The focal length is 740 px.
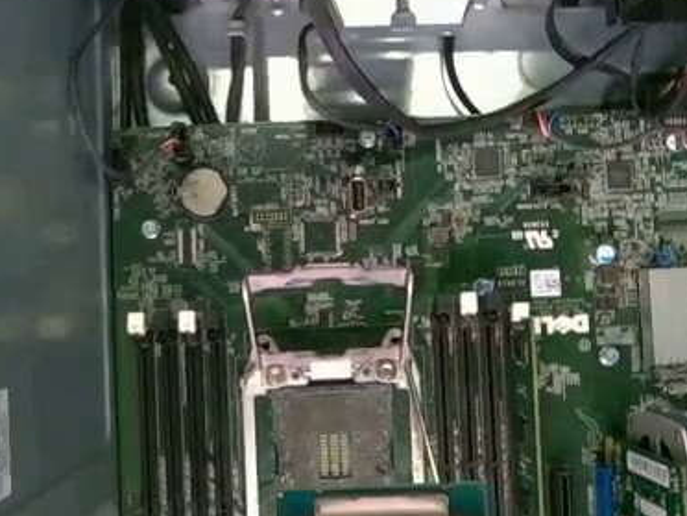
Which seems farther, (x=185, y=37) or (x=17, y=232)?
(x=185, y=37)

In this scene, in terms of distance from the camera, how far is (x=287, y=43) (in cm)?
33.6

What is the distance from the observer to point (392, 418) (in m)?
0.308

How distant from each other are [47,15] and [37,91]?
31mm

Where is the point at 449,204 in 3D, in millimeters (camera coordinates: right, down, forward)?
(46, -23, 319)

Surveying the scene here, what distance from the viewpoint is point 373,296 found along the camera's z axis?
0.315 metres

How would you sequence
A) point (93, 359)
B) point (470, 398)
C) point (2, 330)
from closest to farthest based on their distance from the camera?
point (2, 330), point (93, 359), point (470, 398)

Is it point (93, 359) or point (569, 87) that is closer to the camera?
point (93, 359)

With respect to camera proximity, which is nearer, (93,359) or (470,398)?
(93,359)

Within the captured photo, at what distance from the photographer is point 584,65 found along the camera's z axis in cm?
30.5

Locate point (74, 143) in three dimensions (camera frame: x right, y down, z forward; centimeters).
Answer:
(-10.2, -4.3, 27.8)

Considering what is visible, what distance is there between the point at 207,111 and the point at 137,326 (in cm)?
10.2

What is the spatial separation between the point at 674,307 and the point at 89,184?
24.8cm

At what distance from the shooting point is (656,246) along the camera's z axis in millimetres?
320

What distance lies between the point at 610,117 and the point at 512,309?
0.325 ft

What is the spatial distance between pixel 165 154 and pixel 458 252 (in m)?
0.133

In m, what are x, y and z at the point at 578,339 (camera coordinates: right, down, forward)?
(0.102, 0.035, 0.316)

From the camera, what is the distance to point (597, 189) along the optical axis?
321 mm

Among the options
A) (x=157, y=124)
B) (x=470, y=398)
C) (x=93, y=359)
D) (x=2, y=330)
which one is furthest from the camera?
(x=157, y=124)

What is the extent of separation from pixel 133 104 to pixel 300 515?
0.760 ft

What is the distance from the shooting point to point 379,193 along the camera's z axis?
0.318m

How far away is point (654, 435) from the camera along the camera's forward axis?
26.9 cm

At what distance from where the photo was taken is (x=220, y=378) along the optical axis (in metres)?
0.307
